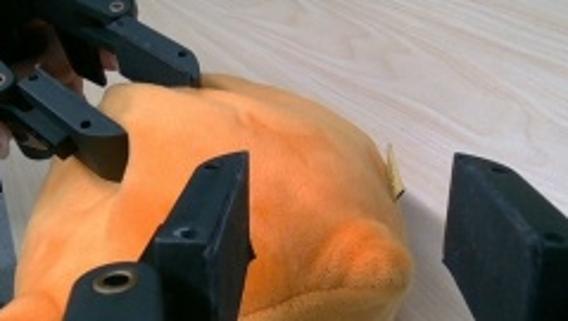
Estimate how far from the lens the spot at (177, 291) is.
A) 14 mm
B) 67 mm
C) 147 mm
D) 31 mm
B)
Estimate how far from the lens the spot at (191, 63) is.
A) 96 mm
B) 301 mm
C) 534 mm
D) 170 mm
D)
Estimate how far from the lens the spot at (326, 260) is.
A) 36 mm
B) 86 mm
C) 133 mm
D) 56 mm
C)
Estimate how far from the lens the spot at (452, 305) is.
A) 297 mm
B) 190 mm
B)
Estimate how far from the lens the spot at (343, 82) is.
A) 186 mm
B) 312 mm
B)
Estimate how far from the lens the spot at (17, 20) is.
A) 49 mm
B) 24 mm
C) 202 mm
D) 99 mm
C)
